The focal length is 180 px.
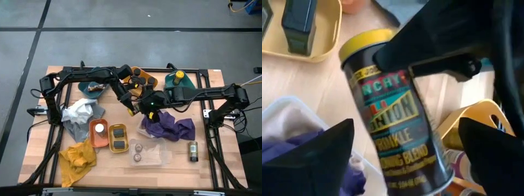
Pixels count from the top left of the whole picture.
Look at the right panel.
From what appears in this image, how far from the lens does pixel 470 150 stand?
9.4 cm

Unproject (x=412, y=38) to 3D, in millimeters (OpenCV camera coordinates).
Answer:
(11, -36, 106)

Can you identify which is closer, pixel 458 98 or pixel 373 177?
pixel 373 177

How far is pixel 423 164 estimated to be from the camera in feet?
0.335

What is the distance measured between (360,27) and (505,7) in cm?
28.6

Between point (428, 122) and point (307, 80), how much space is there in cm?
22.9

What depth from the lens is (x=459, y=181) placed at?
306mm

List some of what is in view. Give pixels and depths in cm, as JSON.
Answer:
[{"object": "yellow lid", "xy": [366, 42], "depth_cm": 11.0}]

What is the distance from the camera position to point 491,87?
453 mm

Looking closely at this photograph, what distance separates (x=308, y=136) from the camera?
0.207 metres

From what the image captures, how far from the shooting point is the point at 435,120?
0.367 metres

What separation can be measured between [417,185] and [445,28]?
0.298 ft

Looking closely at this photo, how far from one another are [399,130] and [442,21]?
0.068 meters

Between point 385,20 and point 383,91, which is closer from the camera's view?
point 383,91

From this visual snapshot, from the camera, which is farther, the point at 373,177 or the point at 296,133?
the point at 373,177

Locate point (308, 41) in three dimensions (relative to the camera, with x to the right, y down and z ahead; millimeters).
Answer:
(-111, -73, 226)

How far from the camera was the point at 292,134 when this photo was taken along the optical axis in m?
0.218

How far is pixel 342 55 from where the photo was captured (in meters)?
0.115
